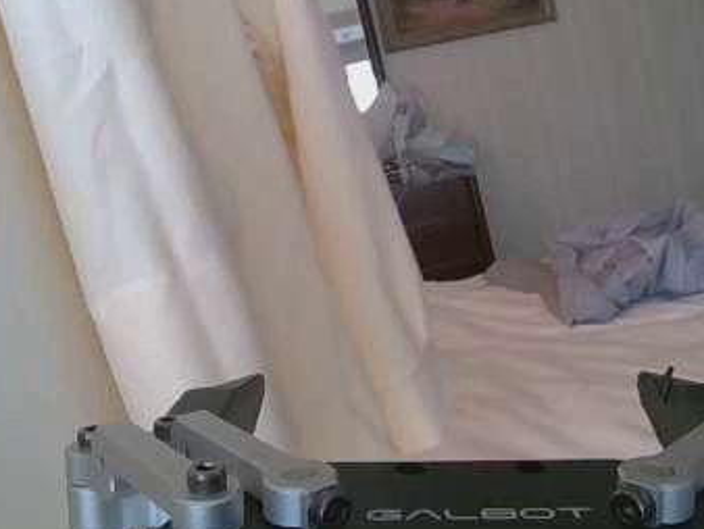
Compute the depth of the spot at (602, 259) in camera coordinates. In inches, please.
49.7 in from the camera.
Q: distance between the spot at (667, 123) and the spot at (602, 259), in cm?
Straight line: 259.4 cm.
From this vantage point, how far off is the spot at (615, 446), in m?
Estimated at 0.722 m.
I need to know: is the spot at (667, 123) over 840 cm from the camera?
no
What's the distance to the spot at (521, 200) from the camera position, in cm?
Depth: 358.6 cm.
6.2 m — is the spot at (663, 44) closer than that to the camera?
yes
